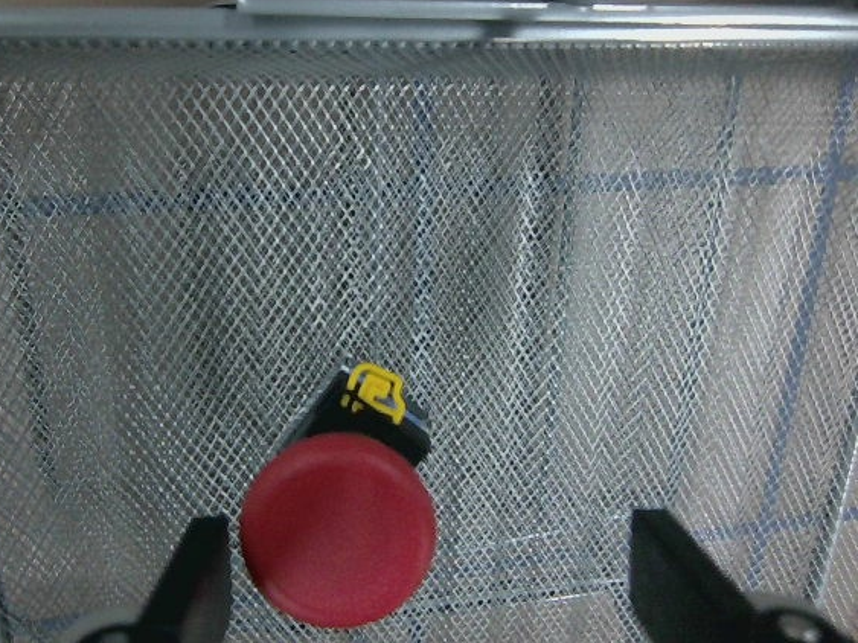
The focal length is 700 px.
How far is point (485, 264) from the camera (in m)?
0.283
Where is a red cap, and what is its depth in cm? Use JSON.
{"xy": [337, 514], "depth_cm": 14.3}
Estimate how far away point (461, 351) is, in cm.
28.4
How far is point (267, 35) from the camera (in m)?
0.144
